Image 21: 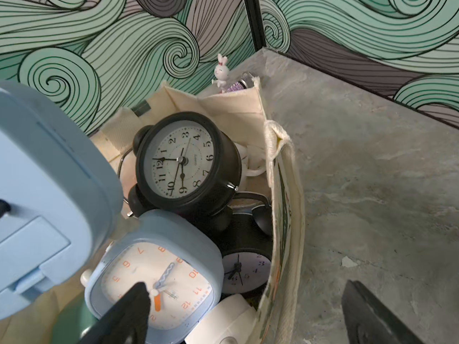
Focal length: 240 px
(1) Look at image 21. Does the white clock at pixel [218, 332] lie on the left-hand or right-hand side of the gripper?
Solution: Left
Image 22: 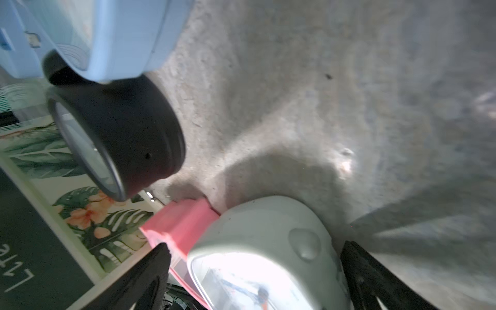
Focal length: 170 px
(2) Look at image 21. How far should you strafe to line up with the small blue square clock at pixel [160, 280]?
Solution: 6.5cm to the left
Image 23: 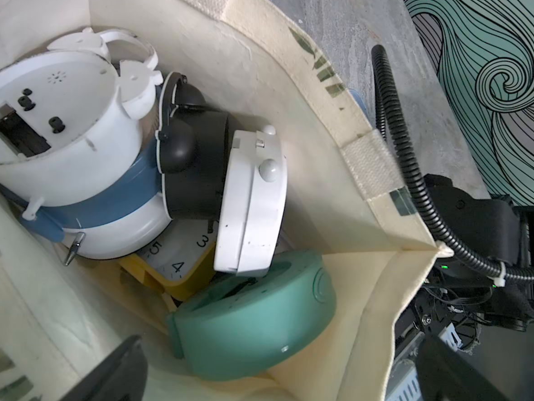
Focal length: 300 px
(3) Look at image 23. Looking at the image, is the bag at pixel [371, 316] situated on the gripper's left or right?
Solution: Right
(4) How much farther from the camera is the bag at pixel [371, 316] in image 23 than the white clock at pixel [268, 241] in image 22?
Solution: 10.6cm
